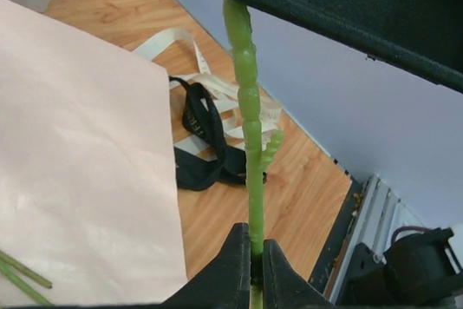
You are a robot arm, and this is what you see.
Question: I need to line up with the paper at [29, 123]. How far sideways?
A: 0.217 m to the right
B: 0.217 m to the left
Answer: B

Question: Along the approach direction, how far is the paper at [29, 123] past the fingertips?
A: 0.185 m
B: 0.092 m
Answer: A

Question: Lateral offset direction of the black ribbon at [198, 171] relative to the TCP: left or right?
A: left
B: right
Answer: A

